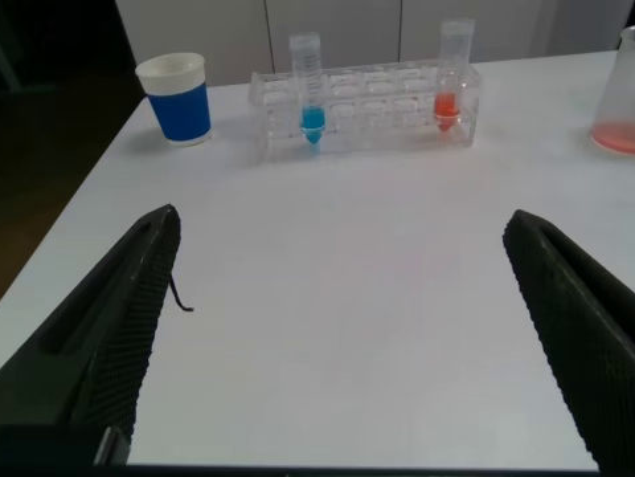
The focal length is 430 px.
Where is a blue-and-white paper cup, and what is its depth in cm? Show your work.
Position in the image: (172, 80)
Edges: (168, 55), (178, 144)
Apparent size = sqrt((178 - 168)**2 + (144 - 55)**2) = 90 px
Physical size ~ 10.5 cm
Distance from the camera = focal length * physical size / apparent size = 430 * 10.5 / 90 = 50.2 cm
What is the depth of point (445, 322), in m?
0.295
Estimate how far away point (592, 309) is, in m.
0.080
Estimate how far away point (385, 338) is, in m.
0.290
